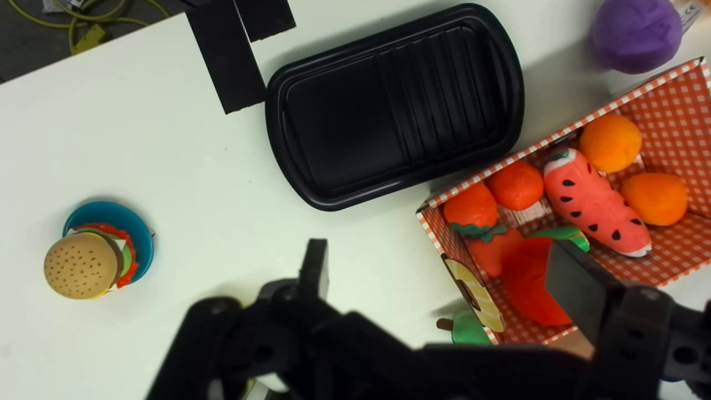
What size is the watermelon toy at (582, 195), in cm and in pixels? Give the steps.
Actual size ≈ 12.3 cm
Opposite edges: (549, 161), (639, 256)
Apparent size = √((639 − 549)² + (256 − 161)²) = 131 px
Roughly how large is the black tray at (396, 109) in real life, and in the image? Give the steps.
Actual size ≈ 26.0 cm
Opposite edges: (273, 150), (520, 68)
Apparent size = √((520 − 273)² + (150 − 68)²) = 260 px
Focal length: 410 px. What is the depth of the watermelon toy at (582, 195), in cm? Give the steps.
Depth = focal length × actual size ÷ apparent size = 410 × 12.3 ÷ 131 = 38.5 cm
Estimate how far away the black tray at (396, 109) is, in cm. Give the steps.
Depth = focal length × actual size ÷ apparent size = 410 × 26.0 ÷ 260 = 41.0 cm
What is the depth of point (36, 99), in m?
0.421
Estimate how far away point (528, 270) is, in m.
0.385
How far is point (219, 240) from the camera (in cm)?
46.6
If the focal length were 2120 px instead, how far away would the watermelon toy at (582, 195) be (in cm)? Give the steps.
Depth = focal length × actual size ÷ apparent size = 2120 × 12.3 ÷ 131 = 199.1 cm
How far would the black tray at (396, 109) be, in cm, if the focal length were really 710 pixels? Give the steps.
Depth = focal length × actual size ÷ apparent size = 710 × 26.0 ÷ 260 = 71.0 cm
